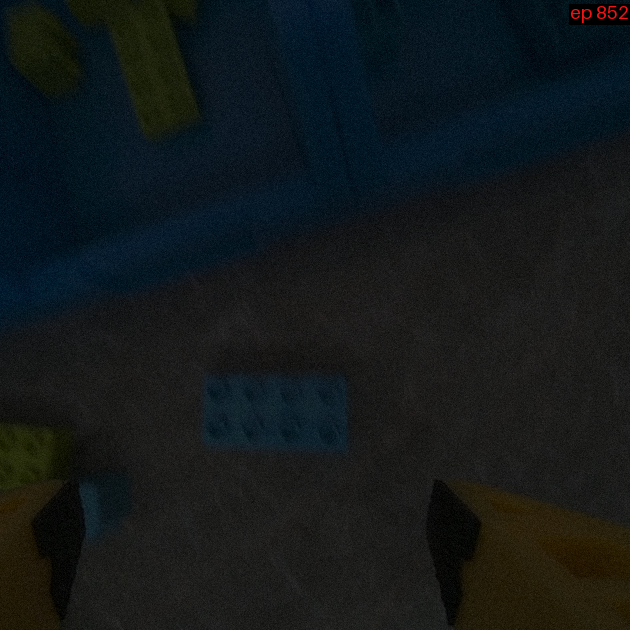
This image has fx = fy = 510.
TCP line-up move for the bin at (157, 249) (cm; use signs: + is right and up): [-3.9, 0.4]
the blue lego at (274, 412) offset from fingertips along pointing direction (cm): 11.3
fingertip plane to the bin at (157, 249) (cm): 12.8
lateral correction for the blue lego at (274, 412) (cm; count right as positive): 0.9
